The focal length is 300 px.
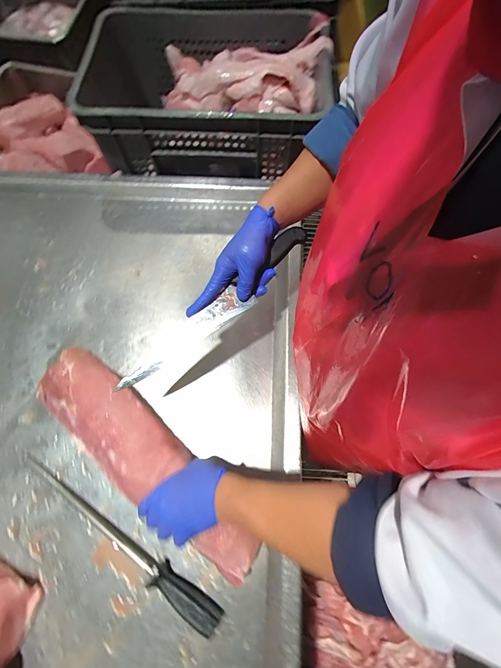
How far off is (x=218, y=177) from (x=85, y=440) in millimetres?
601

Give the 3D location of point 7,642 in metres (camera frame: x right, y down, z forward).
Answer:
(-0.348, 0.442, 0.430)

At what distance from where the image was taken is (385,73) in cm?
27.5

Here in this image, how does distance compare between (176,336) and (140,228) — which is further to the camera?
(140,228)

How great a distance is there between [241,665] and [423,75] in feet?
2.33

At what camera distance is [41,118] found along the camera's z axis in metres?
1.11

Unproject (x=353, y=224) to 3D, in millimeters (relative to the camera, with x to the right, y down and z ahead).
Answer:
(97, -104, 283)

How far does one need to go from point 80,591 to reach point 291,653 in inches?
13.16

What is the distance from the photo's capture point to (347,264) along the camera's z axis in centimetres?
29.9

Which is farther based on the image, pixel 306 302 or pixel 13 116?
pixel 13 116

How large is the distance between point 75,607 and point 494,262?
69.1 centimetres

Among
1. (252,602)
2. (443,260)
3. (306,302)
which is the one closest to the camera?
(443,260)

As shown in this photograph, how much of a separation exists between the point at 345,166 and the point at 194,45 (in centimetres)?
77.2

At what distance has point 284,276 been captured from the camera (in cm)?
60.8

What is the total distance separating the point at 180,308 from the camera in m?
0.61

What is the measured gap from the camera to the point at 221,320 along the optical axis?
445 millimetres

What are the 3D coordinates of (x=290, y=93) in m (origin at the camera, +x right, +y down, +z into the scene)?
(0.088, -0.530, 0.662)

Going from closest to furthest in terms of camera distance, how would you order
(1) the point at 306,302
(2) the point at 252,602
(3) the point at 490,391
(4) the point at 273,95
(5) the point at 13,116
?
1. (3) the point at 490,391
2. (1) the point at 306,302
3. (2) the point at 252,602
4. (4) the point at 273,95
5. (5) the point at 13,116

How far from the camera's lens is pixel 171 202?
0.69 metres

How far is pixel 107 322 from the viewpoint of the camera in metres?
0.62

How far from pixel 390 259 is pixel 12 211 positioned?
0.83 metres

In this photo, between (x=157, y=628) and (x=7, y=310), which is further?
(x=7, y=310)

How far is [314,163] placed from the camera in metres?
0.41
